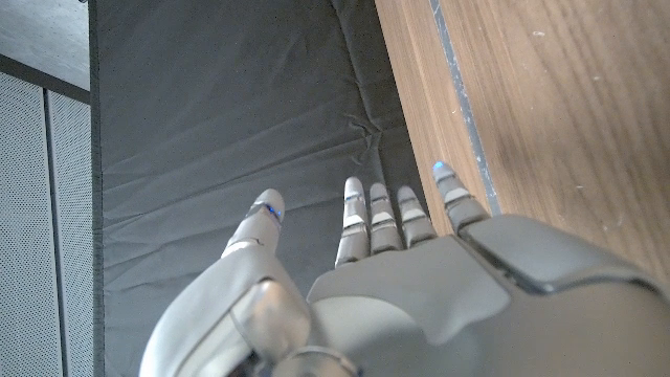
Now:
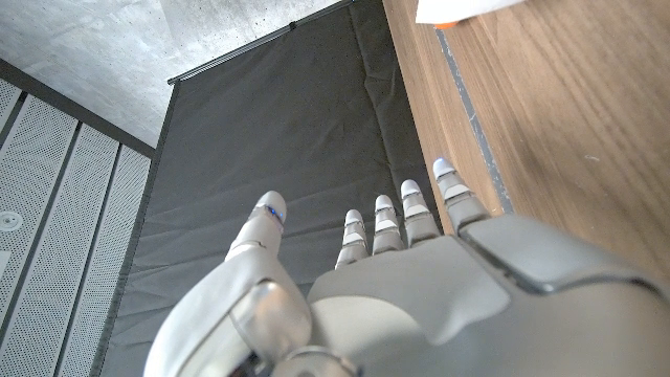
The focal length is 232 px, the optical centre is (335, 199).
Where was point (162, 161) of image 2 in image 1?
[103, 104]
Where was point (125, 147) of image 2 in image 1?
[51, 93]
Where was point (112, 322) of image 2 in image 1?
[100, 273]
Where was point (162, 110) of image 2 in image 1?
[84, 40]
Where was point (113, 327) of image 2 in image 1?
[103, 277]
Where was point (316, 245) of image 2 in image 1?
[291, 174]
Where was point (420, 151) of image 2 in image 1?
[389, 63]
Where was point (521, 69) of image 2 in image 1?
out of view
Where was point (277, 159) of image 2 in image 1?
[237, 87]
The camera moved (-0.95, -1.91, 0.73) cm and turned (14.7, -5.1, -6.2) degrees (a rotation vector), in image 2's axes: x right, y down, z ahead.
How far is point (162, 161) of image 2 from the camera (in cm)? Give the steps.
Same point in image 1: (103, 104)
Lens distortion: small, but non-square pixels can throw off triangulation
Depth: about 73.3 cm
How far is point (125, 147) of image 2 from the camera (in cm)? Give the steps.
Same point in image 1: (51, 93)
Lens distortion: small, but non-square pixels can throw off triangulation
Depth: about 113.6 cm
